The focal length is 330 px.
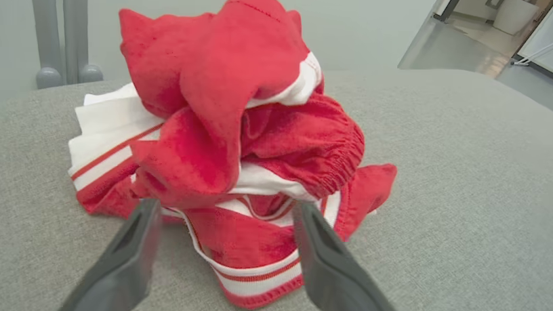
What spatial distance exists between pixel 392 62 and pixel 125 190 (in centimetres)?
105.5

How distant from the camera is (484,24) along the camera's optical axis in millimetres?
4262

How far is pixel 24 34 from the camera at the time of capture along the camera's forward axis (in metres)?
0.46

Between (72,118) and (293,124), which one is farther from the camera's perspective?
(72,118)

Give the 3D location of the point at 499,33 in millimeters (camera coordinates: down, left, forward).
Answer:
(-1293, -2349, 4053)

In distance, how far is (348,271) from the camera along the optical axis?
0.08 m

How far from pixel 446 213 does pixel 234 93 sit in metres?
0.27

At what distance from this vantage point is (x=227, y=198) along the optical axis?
0.511ft

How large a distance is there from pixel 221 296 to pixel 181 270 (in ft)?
0.09

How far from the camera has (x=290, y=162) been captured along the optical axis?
6.36 inches

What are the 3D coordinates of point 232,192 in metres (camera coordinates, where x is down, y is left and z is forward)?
(0.017, 0.020, 0.153)

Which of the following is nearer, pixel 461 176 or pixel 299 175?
pixel 299 175

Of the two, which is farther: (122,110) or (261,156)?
(122,110)

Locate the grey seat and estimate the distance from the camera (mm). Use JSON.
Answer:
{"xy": [459, 243], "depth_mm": 297}

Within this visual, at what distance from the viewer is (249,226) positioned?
16.7cm

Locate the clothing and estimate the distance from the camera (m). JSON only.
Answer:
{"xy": [228, 141], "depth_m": 0.129}

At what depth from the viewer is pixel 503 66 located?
3.23m

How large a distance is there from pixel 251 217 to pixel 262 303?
53mm

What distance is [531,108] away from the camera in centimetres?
71.5
